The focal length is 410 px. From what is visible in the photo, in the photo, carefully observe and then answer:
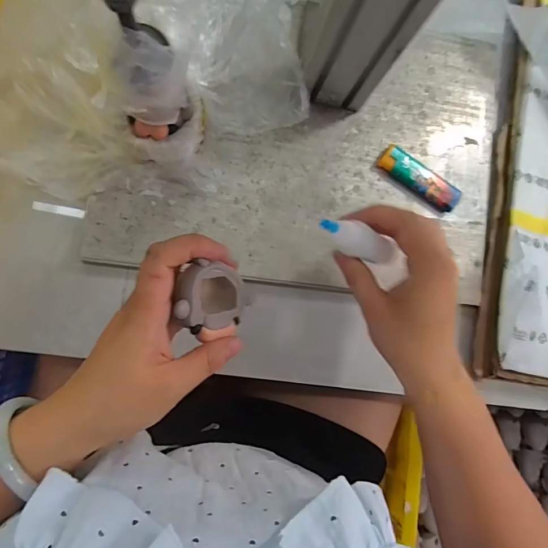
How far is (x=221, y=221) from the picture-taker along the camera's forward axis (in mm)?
346

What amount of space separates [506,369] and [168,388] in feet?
0.96

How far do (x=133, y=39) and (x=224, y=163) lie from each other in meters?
0.14

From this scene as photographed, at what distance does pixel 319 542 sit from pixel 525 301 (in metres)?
0.26

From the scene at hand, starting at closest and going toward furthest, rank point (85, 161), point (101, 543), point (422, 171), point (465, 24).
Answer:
point (101, 543), point (85, 161), point (422, 171), point (465, 24)

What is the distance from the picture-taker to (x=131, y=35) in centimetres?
22.5

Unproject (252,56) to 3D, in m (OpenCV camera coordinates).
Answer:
(-0.017, -0.177, 0.333)

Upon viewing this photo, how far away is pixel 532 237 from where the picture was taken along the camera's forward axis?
375 mm

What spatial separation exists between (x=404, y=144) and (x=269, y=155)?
0.12 meters

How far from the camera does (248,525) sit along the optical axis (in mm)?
221

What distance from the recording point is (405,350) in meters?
0.26

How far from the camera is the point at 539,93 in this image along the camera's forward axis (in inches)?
15.32

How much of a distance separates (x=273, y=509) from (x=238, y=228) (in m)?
0.21

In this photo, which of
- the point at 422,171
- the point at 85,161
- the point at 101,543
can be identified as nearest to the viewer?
the point at 101,543

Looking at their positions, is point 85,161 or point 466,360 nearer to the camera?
point 85,161

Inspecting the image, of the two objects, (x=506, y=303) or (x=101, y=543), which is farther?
(x=506, y=303)

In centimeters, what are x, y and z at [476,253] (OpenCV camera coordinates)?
(18.6, -1.9, 37.8)

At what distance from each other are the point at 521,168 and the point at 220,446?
364mm

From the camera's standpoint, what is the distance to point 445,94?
38.2 centimetres

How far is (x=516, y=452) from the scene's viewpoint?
0.60 meters

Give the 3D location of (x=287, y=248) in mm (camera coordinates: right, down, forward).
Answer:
(12, -22, 351)

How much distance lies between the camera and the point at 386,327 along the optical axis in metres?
0.27
